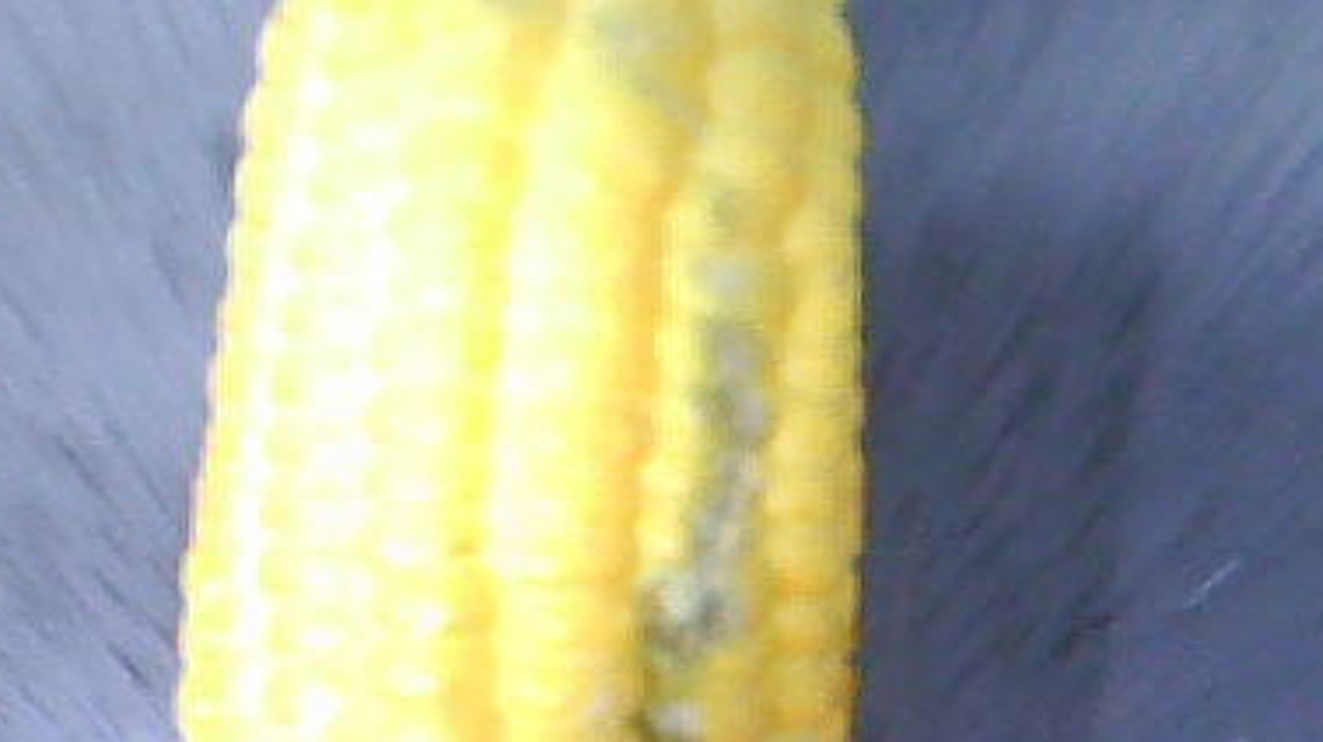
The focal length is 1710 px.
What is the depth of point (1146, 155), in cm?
20.9
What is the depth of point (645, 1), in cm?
9.3
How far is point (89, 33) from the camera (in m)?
0.21
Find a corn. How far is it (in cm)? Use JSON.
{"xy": [512, 701], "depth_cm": 8.8}
